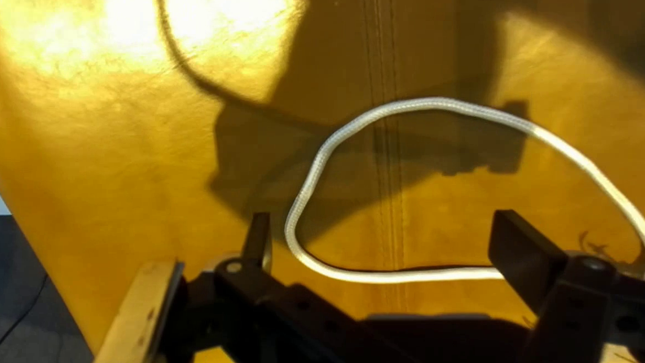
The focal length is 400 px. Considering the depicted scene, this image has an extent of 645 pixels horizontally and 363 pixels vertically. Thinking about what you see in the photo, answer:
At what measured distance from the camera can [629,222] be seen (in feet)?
0.742

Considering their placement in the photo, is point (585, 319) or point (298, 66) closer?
point (585, 319)

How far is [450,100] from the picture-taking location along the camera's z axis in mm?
200

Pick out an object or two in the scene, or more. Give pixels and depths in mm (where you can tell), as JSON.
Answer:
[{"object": "looped white cord", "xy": [432, 103]}, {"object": "golden-brown chair", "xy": [134, 206], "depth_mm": 226}]

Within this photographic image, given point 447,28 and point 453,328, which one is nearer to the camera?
point 453,328

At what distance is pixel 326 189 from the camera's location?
22.3 cm

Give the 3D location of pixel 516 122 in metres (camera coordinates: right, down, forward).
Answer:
(0.095, -0.029, 0.201)

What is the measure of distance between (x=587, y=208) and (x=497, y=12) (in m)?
0.119

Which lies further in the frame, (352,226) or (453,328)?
(352,226)

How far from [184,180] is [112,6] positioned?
0.298 ft

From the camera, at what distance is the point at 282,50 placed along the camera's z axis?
19.2 centimetres

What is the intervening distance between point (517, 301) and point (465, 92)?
139 millimetres

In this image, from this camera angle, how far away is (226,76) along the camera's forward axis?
0.647 feet

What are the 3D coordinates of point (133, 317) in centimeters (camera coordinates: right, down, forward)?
(-4.4, 3.2, 9.3)

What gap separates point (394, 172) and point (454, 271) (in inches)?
2.92

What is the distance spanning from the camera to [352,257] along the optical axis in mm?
243

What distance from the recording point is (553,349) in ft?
0.263

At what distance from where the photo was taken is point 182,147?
0.213m
